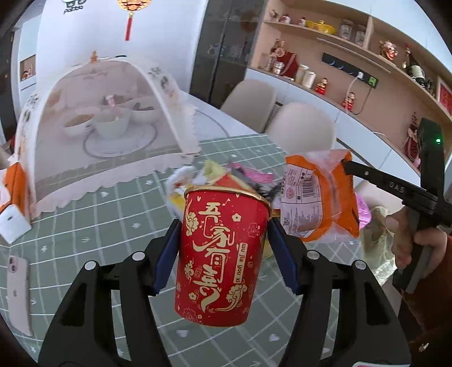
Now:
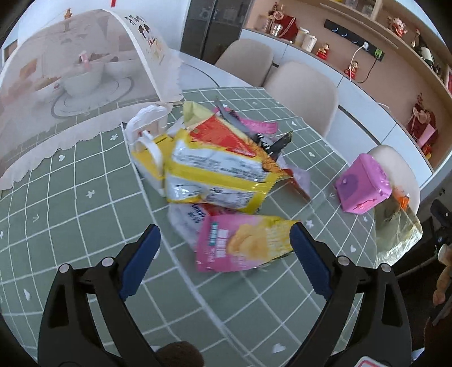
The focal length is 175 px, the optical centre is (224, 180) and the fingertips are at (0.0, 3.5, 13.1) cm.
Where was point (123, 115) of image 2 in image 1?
[154, 164]
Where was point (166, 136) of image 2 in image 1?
[193, 185]
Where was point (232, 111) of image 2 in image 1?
[240, 167]
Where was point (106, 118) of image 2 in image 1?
[141, 166]
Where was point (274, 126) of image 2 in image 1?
[271, 176]
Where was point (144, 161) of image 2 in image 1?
[178, 204]
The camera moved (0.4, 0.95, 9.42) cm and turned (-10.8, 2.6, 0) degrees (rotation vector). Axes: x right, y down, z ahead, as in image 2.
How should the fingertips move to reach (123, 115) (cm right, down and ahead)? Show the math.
In image 1: (154, 164)
Lens distortion: too large to triangulate
Depth ≈ 25.2 cm
Right of the camera ≈ -17.7 cm
Down from the camera ≈ -11.3 cm
From the fingertips = (right, down, depth) − fingertips = (-17.7, -11.3, 25.2) − (0.0, 3.5, 13.1) = (-17.7, -14.8, 12.1) cm
Between the fingers? no
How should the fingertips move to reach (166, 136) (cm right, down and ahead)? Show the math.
In image 1: (193, 185)
Lens distortion: too large to triangulate
Depth ≈ 21.4 cm
Right of the camera ≈ -7.5 cm
Down from the camera ≈ -5.7 cm
From the fingertips = (right, down, depth) − fingertips = (-7.5, -5.7, 21.4) − (0.0, 3.5, 13.1) = (-7.5, -9.2, 8.3) cm
Between the fingers? no
